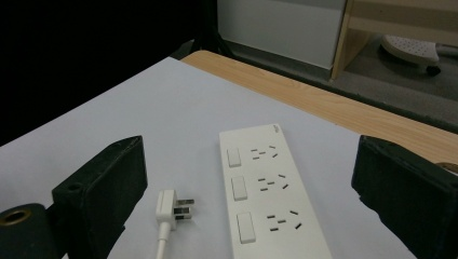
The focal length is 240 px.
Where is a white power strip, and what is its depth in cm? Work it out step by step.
Position in the image: (267, 199)
Edges: (227, 200), (305, 190)
Span in the image = sqrt((305 - 227)**2 + (200 - 190)**2) = 79 px
Actual span ~ 8.3 cm
Distance = focal length * actual span / span in the image = 240 * 8.3 / 79 = 25.2 cm
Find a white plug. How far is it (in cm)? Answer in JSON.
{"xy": [172, 209], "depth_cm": 24.0}
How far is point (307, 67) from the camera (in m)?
1.520
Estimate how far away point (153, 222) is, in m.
0.266
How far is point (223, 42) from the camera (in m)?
1.459
